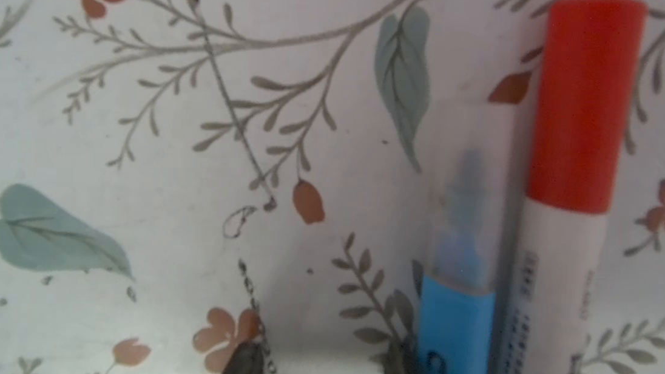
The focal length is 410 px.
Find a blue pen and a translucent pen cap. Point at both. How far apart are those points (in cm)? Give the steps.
Blue pen: pixel (468, 200), depth ≈ 9.1 cm
Translucent pen cap: pixel (475, 139), depth ≈ 9.1 cm
Gap across the image ≈ 1.3 cm
Depth gap = 9.1 - 9.1 = 0.0 cm
Distance = sqrt(gap across the image^2 + depth gap^2) = sqrt(1.3^2 + 0.0^2) = 1.3 cm
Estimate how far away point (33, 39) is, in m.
0.09
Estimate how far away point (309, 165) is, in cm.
9.2
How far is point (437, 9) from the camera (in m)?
0.09
